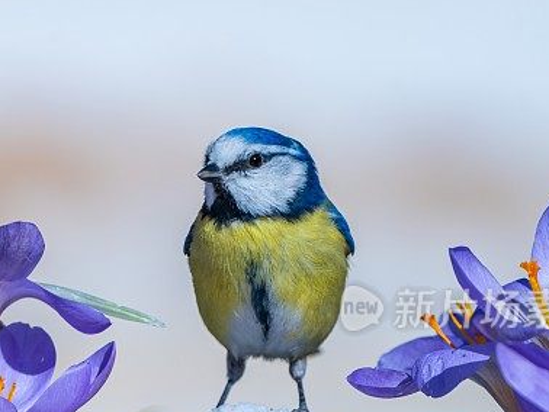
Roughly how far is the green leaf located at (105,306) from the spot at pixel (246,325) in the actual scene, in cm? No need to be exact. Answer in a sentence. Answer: The real-world distance between the green leaf located at (105,306) and the spot at pixel (246,325) is approximately 19 centimeters.
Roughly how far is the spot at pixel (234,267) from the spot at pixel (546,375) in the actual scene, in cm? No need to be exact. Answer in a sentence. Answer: The real-world distance between the spot at pixel (234,267) and the spot at pixel (546,375) is approximately 28 centimeters.
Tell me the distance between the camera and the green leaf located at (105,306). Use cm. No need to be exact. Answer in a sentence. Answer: The green leaf located at (105,306) appears at a camera distance of 53 centimeters.
